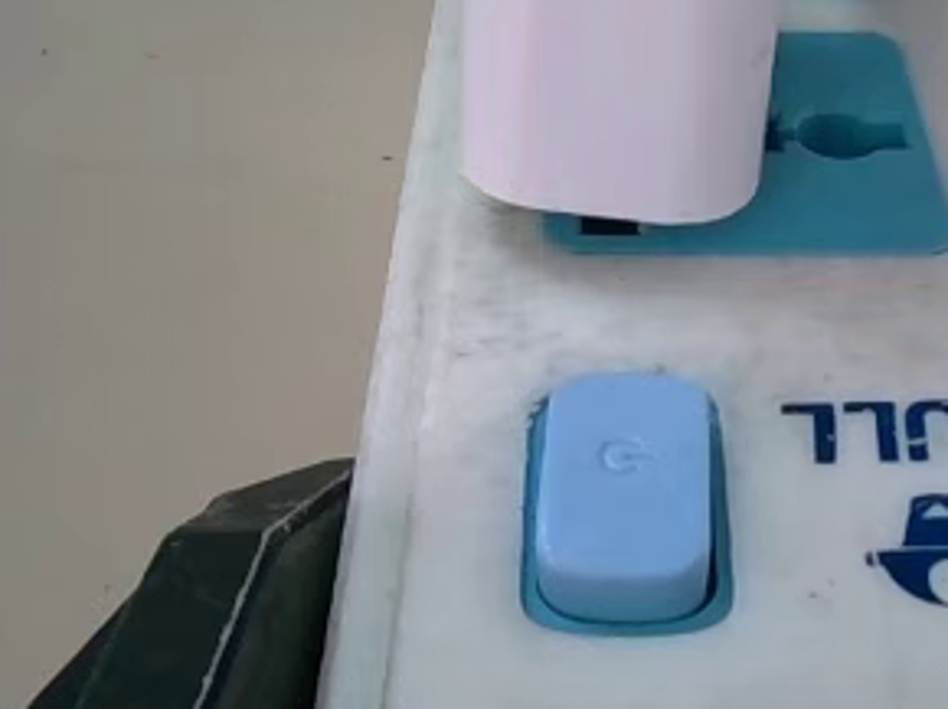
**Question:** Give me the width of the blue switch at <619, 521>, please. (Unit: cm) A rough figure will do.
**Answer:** Somewhere near 1 cm.

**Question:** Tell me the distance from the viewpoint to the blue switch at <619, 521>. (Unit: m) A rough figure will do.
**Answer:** Around 0.08 m.

